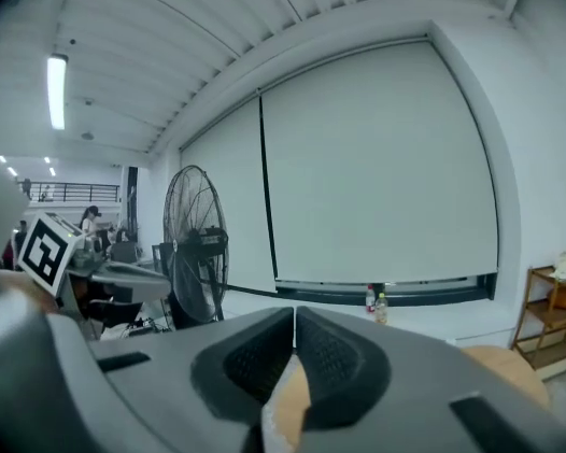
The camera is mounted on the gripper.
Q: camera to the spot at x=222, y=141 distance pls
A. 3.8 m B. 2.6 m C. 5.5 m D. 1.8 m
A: D. 1.8 m
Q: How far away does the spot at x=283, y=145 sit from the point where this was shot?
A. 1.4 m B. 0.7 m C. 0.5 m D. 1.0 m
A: A. 1.4 m
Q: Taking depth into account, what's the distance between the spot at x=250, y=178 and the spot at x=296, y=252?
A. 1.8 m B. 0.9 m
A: B. 0.9 m
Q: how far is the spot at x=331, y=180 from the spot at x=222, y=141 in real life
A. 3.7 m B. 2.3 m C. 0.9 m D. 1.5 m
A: D. 1.5 m
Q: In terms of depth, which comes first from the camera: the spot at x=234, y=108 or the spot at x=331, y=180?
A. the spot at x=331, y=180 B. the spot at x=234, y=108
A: A. the spot at x=331, y=180
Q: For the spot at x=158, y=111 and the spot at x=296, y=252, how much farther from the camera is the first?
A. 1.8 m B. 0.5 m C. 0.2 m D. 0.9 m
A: B. 0.5 m
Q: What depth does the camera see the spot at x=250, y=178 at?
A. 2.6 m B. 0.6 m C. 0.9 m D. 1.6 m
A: D. 1.6 m
